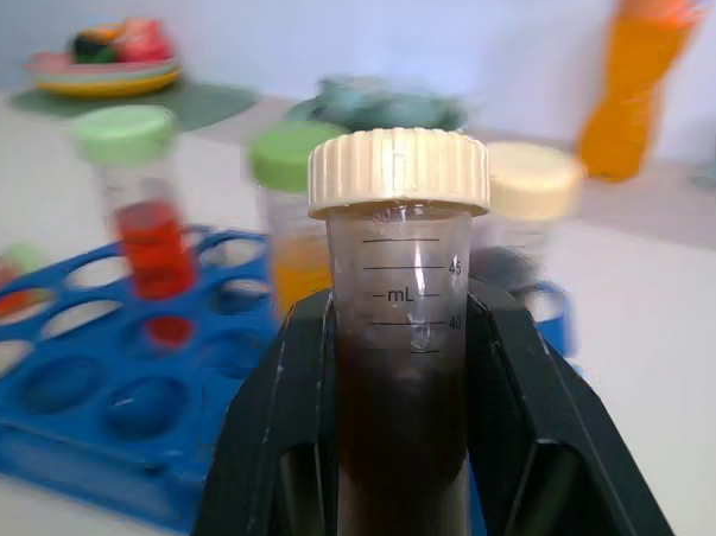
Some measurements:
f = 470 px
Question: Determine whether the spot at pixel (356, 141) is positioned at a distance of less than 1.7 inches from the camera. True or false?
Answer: False

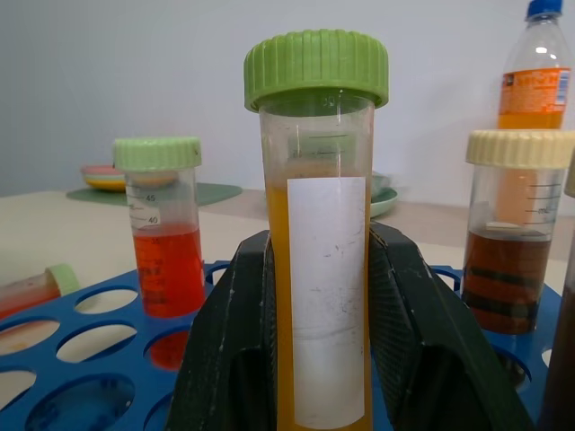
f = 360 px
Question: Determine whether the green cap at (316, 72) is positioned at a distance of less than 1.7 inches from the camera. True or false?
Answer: False

